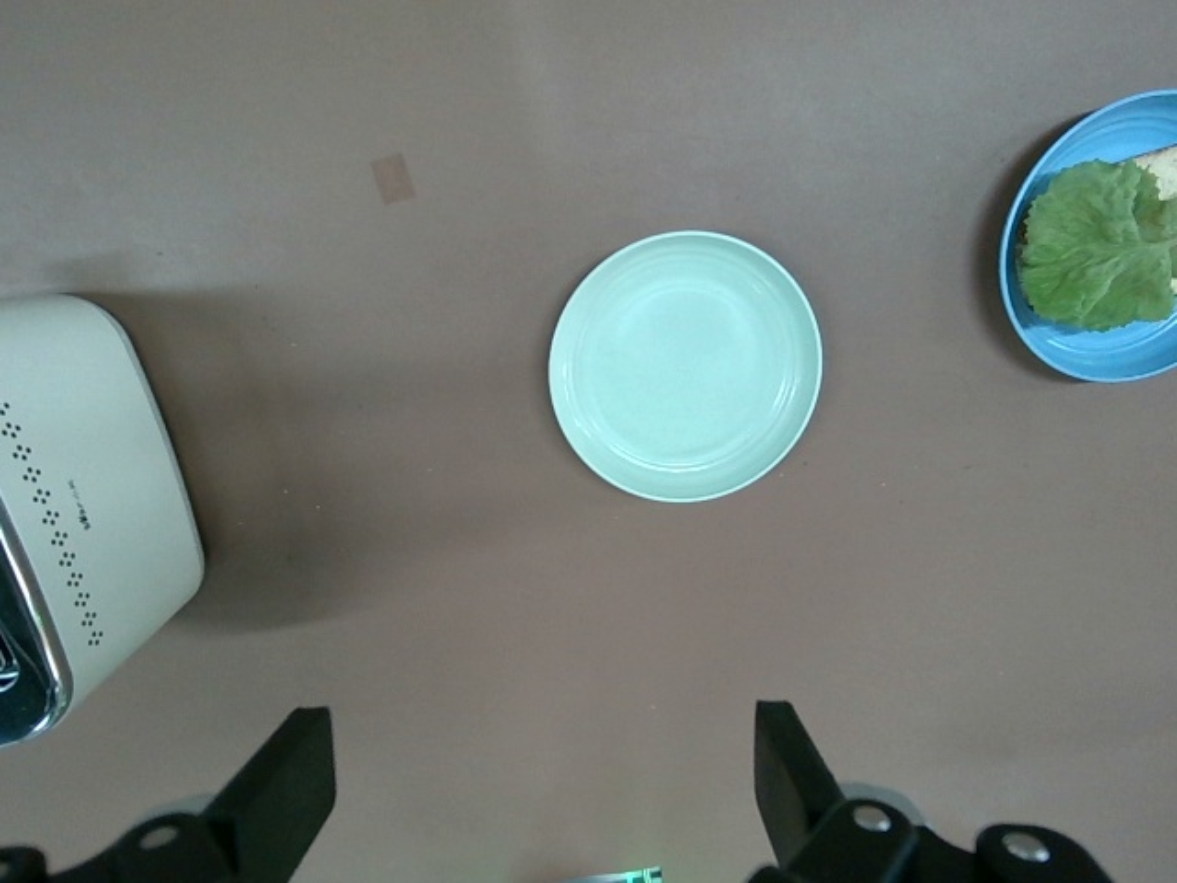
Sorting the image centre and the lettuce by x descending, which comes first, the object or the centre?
the object
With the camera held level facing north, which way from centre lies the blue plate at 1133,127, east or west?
east
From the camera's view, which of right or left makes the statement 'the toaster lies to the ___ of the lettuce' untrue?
right
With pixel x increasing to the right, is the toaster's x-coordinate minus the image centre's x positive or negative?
negative
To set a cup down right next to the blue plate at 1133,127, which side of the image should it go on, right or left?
right
